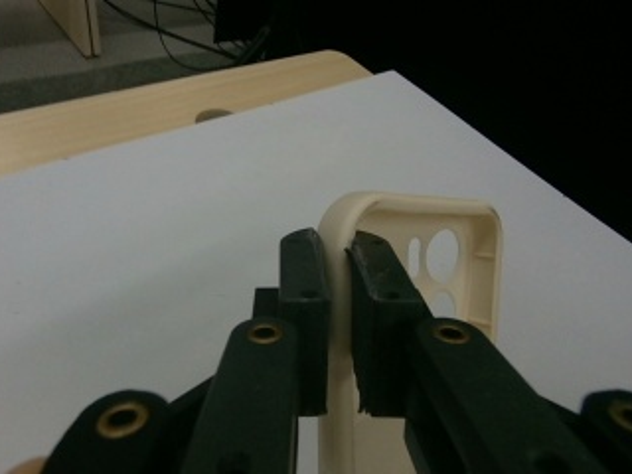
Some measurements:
Quick one: how much further out is the point at (160, 253) than the point at (390, 382)? About 20.3 cm
Distance, the point at (362, 285) to the point at (34, 52)? About 183.2 cm
In this picture, how far from the camera is the point at (34, 52)? About 146.5 cm
Distance from the point at (234, 119) to the point at (0, 42)? About 159.0 cm
